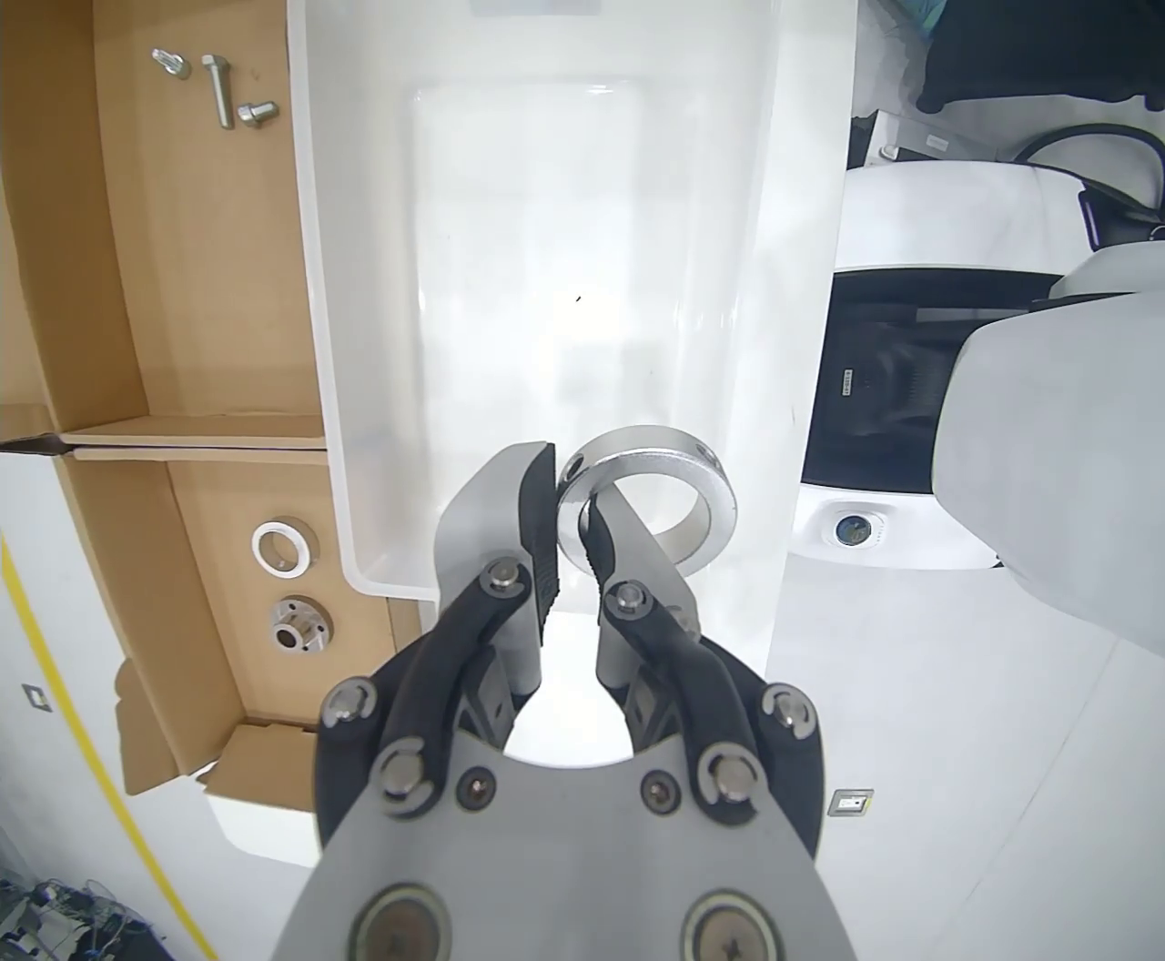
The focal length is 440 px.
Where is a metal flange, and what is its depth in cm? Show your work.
Location: (297, 626)
Edges: (270, 625), (331, 625)
Size in the image = 331 - 270 = 61 px
True size ~ 4.8 cm
Depth = focal length * true size / size in the image = 440 * 4.8 / 61 = 34.6 cm
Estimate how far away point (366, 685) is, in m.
0.074
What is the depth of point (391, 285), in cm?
27.7
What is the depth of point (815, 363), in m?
0.275
